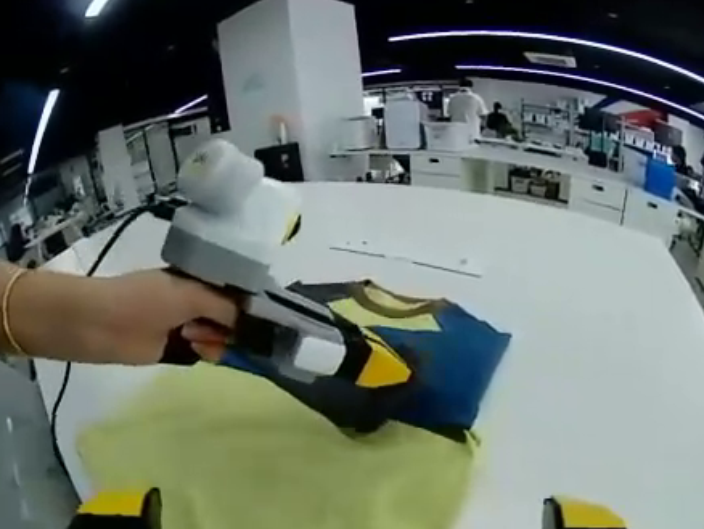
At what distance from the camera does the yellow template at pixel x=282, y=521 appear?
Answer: 18.7 cm.
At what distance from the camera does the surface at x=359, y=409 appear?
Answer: 28.1 cm.
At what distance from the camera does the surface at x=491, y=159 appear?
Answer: 221.1 cm.
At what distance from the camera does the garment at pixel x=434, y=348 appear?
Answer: 35.6 cm.
